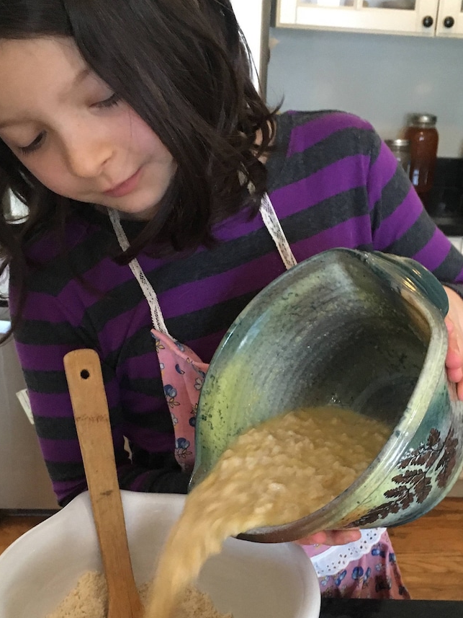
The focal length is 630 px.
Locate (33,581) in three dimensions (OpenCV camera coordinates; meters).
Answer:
(-0.16, 0.23, 0.52)

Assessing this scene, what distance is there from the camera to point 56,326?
2.36 feet

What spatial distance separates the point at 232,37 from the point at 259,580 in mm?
516

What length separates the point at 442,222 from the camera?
64.6 inches

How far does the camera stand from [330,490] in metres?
0.51

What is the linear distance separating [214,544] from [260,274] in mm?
331

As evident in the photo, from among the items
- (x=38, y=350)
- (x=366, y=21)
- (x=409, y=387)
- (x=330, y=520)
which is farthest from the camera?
(x=366, y=21)

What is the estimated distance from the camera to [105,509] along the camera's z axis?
55 cm

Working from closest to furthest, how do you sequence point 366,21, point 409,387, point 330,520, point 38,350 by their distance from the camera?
point 330,520 < point 409,387 < point 38,350 < point 366,21

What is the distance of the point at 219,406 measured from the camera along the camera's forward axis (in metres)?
0.57

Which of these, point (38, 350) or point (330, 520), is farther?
point (38, 350)

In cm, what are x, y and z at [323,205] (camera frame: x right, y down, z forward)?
(10, -12, 72)

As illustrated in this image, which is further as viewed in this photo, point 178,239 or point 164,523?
point 178,239

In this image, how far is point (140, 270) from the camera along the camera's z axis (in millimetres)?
708

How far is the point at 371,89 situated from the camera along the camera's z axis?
205 centimetres

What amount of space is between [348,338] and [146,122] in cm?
29

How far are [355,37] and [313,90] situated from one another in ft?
0.65

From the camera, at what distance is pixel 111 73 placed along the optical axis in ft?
1.67

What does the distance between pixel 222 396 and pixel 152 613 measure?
0.61 feet

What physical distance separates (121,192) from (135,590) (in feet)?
1.21

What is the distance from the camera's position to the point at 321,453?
568 mm

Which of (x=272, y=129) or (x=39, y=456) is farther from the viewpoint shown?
(x=39, y=456)

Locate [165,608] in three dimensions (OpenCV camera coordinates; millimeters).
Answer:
(-52, 238, 502)
